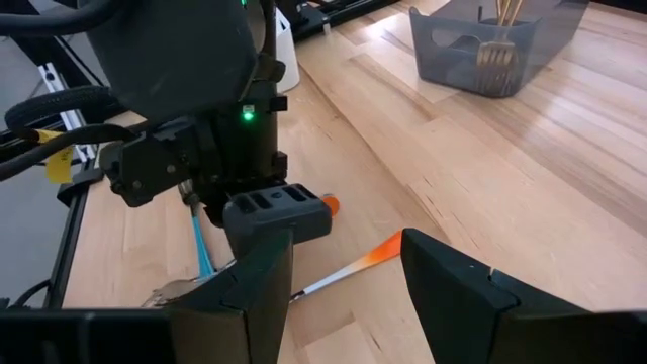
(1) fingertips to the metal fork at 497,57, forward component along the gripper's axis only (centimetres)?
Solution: 25 cm
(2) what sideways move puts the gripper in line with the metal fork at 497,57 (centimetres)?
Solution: 17 cm to the right
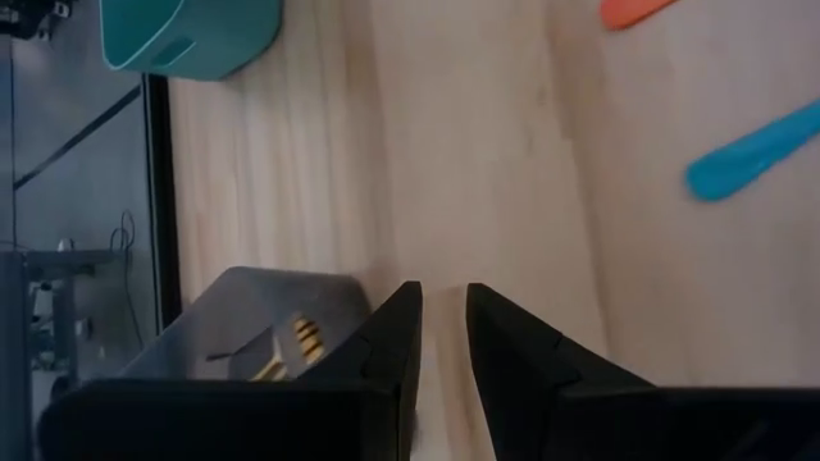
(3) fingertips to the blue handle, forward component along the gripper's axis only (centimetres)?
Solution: 7 cm
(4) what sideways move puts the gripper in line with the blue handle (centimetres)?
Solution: 12 cm to the right
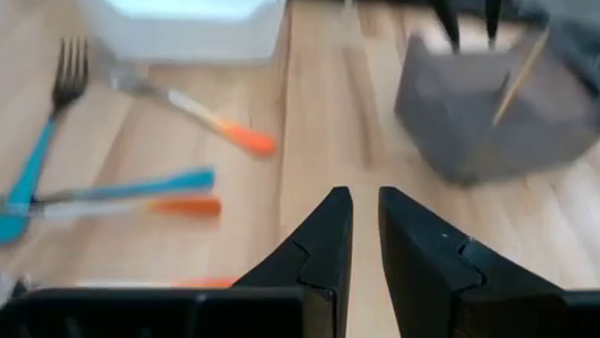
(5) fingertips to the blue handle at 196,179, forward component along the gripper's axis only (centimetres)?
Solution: 19 cm
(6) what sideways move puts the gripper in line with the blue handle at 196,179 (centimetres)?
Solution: 11 cm to the left
